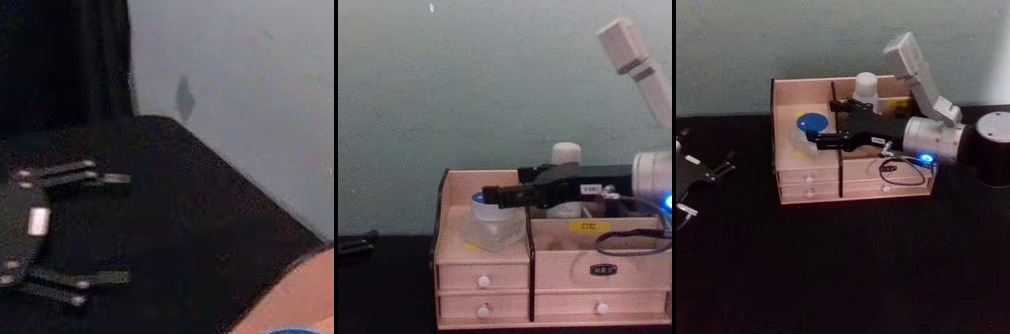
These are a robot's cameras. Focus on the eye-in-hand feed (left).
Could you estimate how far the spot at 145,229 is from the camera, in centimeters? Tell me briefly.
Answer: The spot at 145,229 has a depth from the camera of 55.6 centimeters.
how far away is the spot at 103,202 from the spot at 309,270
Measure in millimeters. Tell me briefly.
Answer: Measured in 3D, the distance from the spot at 309,270 to the spot at 103,202 is 376 millimeters.
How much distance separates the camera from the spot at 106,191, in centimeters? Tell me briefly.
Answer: In this image, the depth of the spot at 106,191 is roughly 35.7 centimeters.
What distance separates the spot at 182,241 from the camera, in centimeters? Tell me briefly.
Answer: The range from the camera to the spot at 182,241 is 53.1 centimeters.
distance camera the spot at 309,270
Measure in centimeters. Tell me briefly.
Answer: Relative to the camera, the spot at 309,270 sits at a depth of 27.1 centimeters.
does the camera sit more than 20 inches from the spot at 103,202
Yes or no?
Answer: yes
